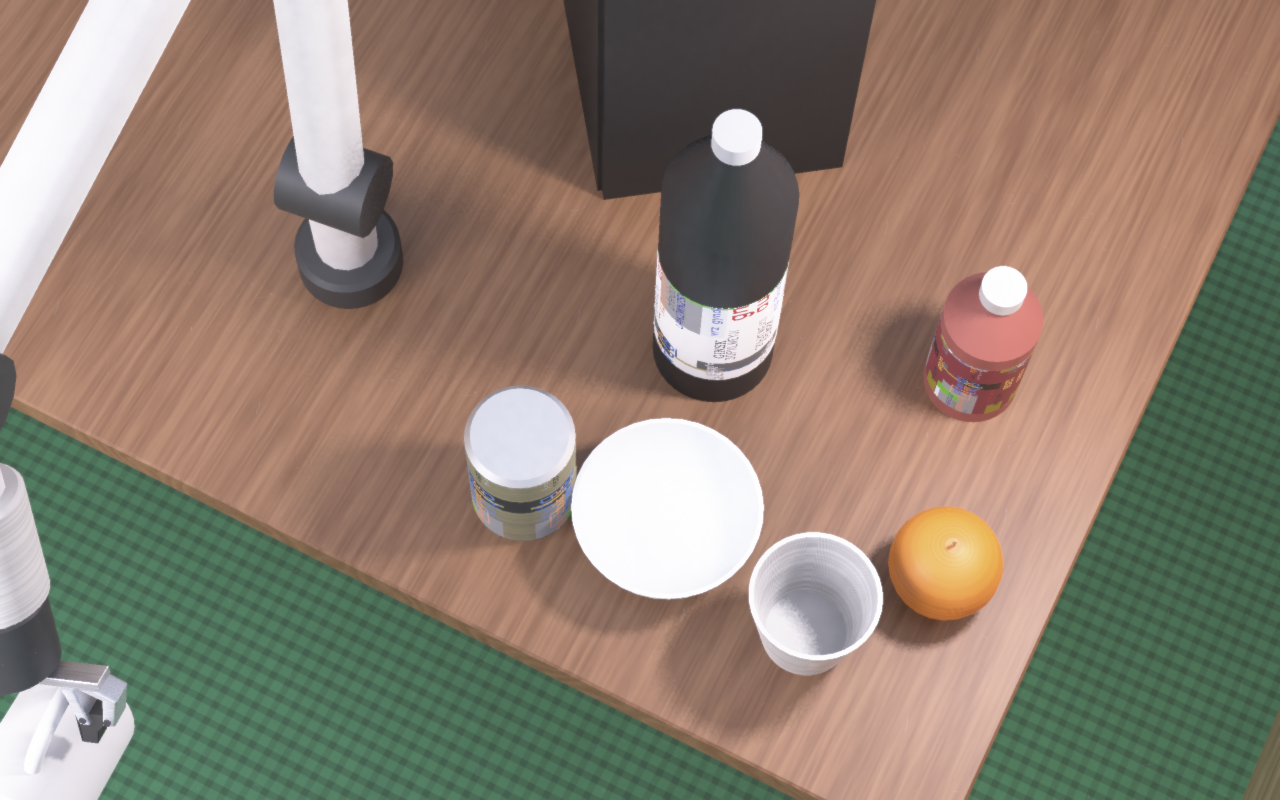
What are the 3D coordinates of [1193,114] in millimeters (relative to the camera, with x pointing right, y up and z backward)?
(424, 219, -1750)

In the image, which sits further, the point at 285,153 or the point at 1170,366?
the point at 1170,366

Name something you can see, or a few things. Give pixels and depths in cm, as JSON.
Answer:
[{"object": "cup", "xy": [814, 601], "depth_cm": 158.4}]

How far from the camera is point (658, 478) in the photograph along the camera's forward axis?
1.616 metres

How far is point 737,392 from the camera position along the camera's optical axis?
1.639m

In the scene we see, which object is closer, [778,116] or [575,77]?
[778,116]

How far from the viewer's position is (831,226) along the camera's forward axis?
1705 mm

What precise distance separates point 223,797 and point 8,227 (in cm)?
108.6

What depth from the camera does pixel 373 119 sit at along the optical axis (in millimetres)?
1735

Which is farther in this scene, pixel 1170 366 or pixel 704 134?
pixel 1170 366

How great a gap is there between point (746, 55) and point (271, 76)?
0.404m

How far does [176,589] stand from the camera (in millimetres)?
2241

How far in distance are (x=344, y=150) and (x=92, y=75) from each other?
33.6 cm

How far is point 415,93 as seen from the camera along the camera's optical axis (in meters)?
1.744

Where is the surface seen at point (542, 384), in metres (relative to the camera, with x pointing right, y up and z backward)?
(-0.070, 0.011, -1.650)

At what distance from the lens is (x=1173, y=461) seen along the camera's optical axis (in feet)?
7.592

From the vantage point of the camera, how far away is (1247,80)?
1.762 meters

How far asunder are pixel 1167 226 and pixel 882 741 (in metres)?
0.458
